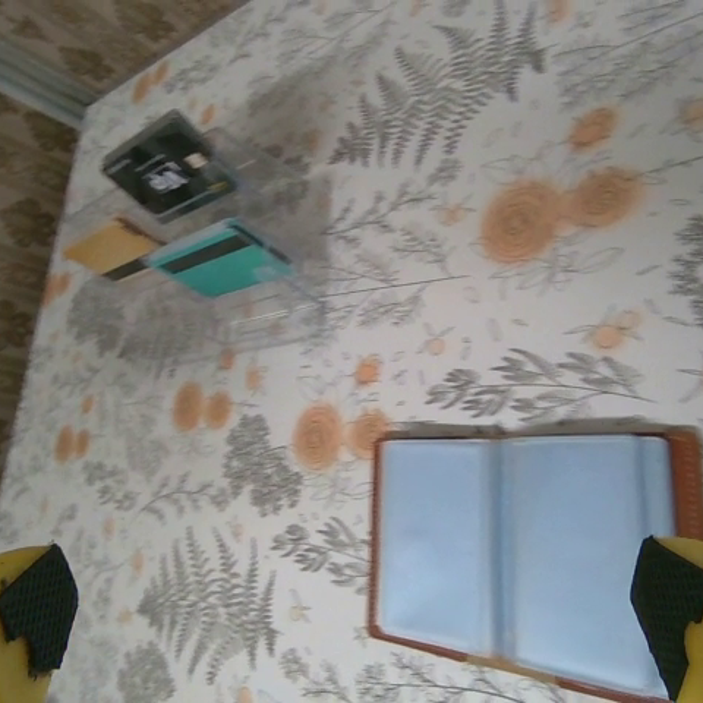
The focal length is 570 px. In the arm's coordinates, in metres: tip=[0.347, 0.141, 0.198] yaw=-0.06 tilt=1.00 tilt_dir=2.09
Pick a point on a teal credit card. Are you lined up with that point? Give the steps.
Teal credit card: pixel (221, 259)
Going straight down, the gripper lands at: (653, 553)
Error right in the image ≈ -0.207 m
Error up in the image ≈ 0.180 m
Image right, in the arm's axes = (cos(yaw), sin(yaw)) = (cos(-0.06), sin(-0.06)) = (0.998, -0.060)
Image up, in the arm's axes = (-sin(yaw), cos(yaw)) = (0.060, 0.998)
Move = error right · image right + error up · image up = -0.207 · (0.998, -0.060) + 0.180 · (0.060, 0.998) = (-0.196, 0.192) m
Goal = tip + move = (0.347, 0.141) + (-0.196, 0.192) = (0.151, 0.333) m
Distance to move = √((-0.196)² + 0.192²) = 0.274 m
Lined up (within 0.02 m)? 0.274 ≥ 0.02, so no
